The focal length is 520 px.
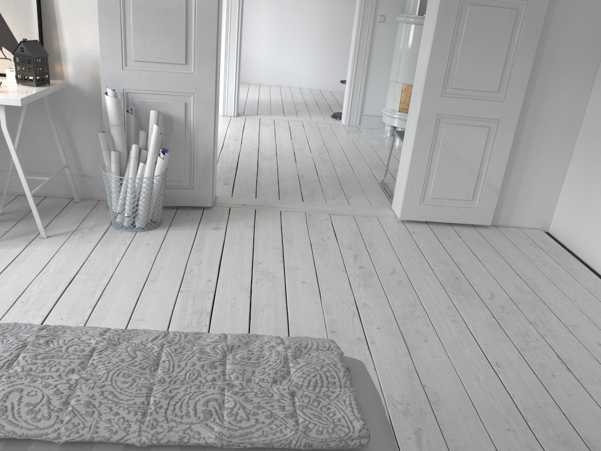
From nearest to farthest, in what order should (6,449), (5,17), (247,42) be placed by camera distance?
(6,449), (5,17), (247,42)

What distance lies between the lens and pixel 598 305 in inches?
111

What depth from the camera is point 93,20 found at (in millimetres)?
3081

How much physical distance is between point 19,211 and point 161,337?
2459 mm

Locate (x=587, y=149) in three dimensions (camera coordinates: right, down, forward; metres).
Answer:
(1.89, -0.49, 3.43)

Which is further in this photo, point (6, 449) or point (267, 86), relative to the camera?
point (267, 86)

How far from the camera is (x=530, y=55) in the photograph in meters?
3.25

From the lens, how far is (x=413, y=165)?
349 cm

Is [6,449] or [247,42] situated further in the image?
[247,42]

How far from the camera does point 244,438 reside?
3.22 ft

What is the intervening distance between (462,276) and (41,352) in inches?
93.8

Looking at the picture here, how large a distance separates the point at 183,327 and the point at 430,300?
4.11 feet

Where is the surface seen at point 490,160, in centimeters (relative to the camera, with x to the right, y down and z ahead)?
(128, -42, 351)

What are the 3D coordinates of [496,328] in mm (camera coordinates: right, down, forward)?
(941, 504, 2501)

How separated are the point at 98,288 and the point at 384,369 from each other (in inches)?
54.6

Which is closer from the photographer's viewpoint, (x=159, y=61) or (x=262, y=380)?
(x=262, y=380)

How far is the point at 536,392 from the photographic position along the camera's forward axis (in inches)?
82.3

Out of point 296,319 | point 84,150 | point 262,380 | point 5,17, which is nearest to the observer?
point 262,380

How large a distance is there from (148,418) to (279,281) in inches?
69.1

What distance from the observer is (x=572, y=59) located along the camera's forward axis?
11.0 ft

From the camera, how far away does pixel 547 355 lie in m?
2.33

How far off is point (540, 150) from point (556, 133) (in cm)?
15

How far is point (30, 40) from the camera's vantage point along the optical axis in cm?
286
